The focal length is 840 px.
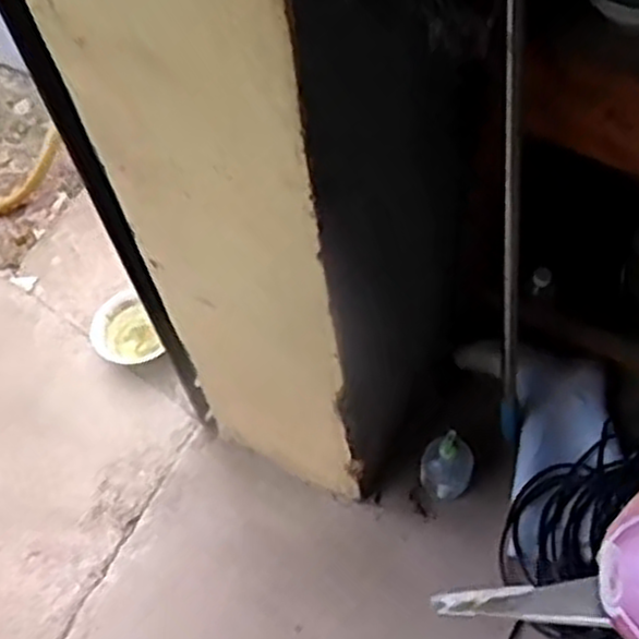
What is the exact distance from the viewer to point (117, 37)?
29.45 inches

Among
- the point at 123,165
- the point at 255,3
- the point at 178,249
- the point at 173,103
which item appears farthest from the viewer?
the point at 178,249

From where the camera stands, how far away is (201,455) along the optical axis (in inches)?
62.45

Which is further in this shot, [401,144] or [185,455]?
[185,455]

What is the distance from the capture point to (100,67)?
2.602 ft

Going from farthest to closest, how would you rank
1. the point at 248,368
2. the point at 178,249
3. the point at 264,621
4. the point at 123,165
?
1. the point at 264,621
2. the point at 248,368
3. the point at 178,249
4. the point at 123,165

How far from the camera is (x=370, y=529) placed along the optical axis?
58.14 inches

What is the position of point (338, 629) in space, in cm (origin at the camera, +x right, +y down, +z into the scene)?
(3.3, 51.1, 139.9)

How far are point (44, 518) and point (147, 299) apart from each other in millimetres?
578

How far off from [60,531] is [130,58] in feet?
3.417

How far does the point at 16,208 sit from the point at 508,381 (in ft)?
4.080

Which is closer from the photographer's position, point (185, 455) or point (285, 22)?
point (285, 22)

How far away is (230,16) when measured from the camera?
2.167 feet

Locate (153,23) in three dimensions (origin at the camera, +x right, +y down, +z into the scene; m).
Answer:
(-0.138, -0.248, 0.712)

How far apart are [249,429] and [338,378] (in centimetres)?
41.0

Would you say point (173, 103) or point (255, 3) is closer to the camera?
point (255, 3)

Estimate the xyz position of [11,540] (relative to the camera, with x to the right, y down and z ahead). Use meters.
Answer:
(-0.543, 0.391, 1.554)

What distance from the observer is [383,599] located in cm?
141.3

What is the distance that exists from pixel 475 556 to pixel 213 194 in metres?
0.844

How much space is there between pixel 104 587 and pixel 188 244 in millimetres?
751

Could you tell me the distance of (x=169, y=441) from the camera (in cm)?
161.8

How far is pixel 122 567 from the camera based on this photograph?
149.7 centimetres

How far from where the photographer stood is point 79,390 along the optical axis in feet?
5.657
